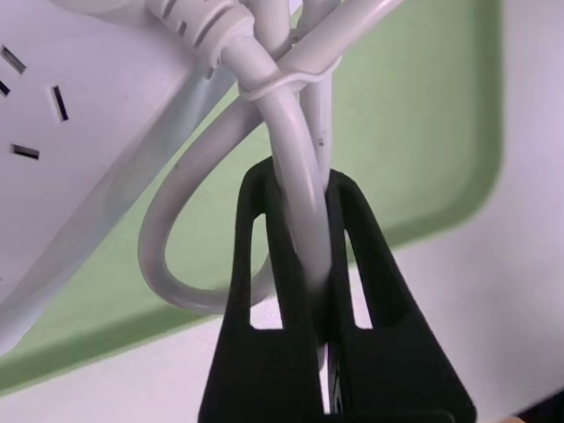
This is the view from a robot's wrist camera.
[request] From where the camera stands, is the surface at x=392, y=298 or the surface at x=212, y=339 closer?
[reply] surface at x=392, y=298
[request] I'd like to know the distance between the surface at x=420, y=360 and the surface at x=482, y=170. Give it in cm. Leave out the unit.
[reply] 17.5
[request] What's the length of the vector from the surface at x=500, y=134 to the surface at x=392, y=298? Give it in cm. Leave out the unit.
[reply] 16.1
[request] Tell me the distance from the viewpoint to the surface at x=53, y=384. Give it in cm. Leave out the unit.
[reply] 20.2
